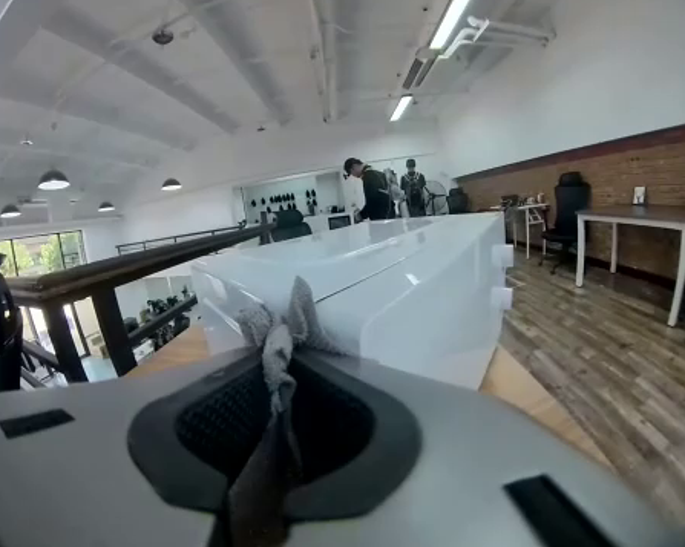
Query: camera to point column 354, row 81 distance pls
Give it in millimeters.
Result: roughly 3816 mm
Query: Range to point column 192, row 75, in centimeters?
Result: roughly 255.3 cm
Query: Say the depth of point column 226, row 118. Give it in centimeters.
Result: roughly 448.4 cm
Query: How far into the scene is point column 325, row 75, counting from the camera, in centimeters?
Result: roughly 321.6 cm
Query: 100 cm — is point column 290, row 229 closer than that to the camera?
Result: no
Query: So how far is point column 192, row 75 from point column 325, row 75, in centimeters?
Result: roughly 242.3 cm
